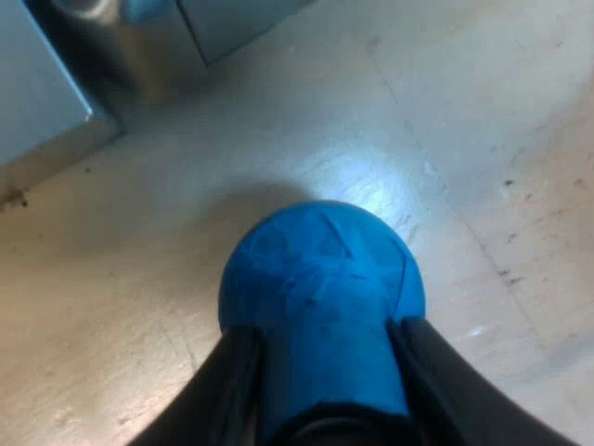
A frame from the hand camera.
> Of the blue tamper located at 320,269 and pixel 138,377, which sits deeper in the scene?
Pixel 138,377.
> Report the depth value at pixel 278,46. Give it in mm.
167 millimetres.
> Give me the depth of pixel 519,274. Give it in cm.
18.9 centimetres.
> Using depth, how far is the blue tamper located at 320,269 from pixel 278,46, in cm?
8.2 centimetres.
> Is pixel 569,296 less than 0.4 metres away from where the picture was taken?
Yes.
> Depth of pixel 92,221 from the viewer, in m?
0.164 metres.
